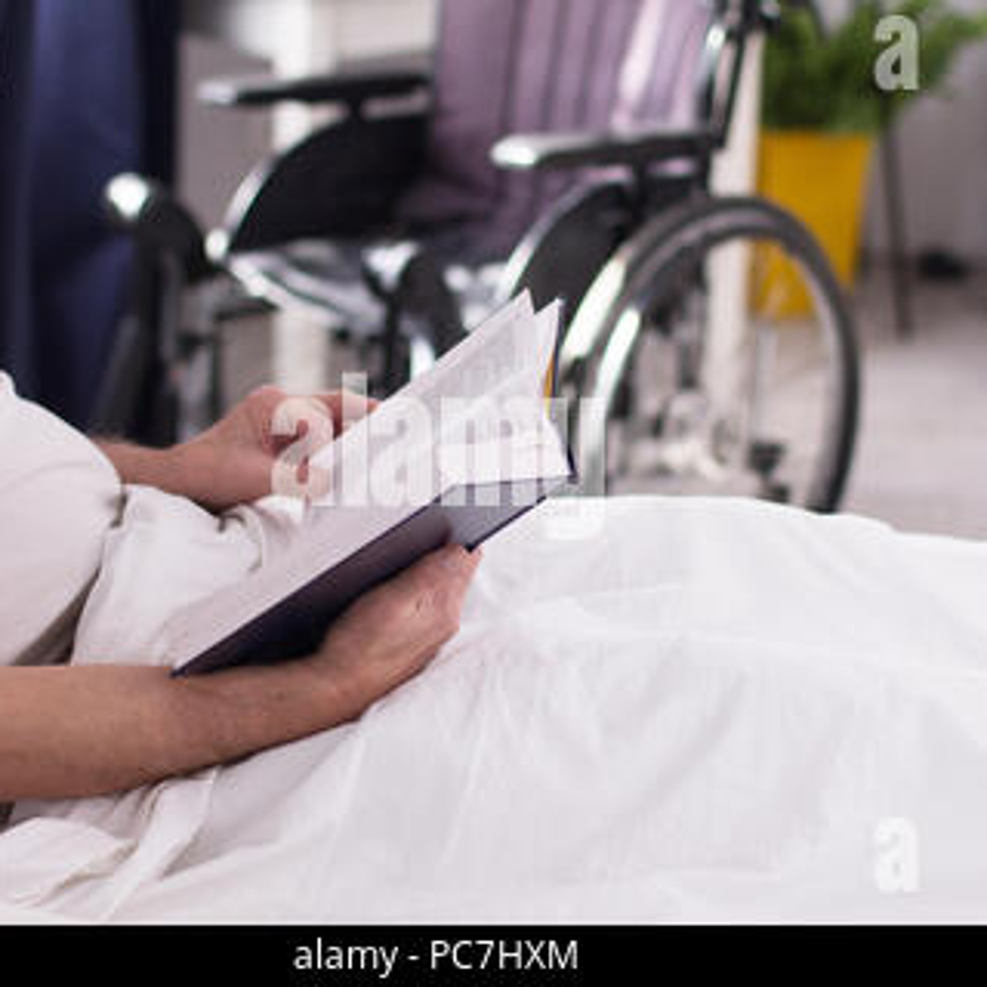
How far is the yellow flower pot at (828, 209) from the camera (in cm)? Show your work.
Edges: (813, 130), (805, 316)
Physical size ≈ 34.3 cm
Size in pixels = √((813 - 805)² + (316 - 130)²) = 186 px
Focal length ≈ 1880 px
Distance = focal length × physical size / size in pixels = 1880 × 34.3 / 186 = 346.7 cm
